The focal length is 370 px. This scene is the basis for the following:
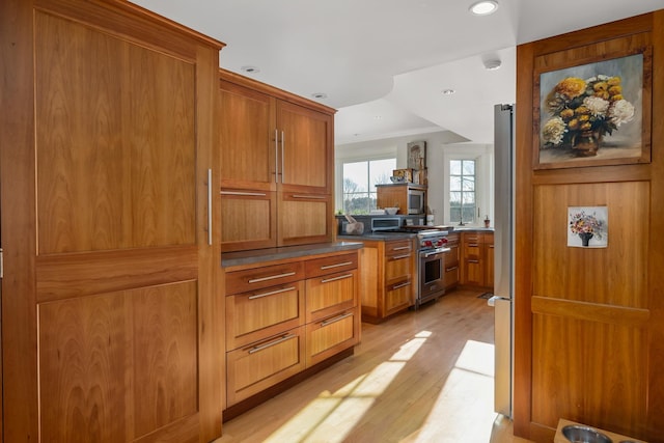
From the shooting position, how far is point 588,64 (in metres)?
1.82

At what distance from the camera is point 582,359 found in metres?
1.88

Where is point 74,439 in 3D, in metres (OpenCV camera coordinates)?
(-1.07, 0.90, 1.51)

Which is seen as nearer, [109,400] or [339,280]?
[109,400]

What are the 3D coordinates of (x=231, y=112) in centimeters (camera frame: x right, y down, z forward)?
(-70, -76, 256)

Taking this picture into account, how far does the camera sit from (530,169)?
6.53 ft

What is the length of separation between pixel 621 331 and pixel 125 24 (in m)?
2.73

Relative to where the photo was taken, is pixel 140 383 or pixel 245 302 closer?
pixel 140 383

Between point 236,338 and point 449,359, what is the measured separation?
6.03ft

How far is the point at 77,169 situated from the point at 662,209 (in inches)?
101

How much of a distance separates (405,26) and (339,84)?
943 millimetres

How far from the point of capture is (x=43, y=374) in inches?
56.3

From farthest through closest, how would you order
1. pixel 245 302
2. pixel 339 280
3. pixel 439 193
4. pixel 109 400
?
1. pixel 439 193
2. pixel 339 280
3. pixel 245 302
4. pixel 109 400

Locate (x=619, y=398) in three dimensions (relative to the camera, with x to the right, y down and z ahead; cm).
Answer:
(141, 87, 179)

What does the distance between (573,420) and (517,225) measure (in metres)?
1.04

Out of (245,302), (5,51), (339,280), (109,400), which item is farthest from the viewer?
(339,280)

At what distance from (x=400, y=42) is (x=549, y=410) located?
218 centimetres

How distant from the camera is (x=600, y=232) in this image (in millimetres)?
1819

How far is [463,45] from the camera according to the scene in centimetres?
210

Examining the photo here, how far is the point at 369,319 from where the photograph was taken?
4.10 m

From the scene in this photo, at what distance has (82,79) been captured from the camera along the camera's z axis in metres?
1.51

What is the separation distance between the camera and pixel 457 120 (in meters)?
4.86

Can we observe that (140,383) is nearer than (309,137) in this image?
Yes
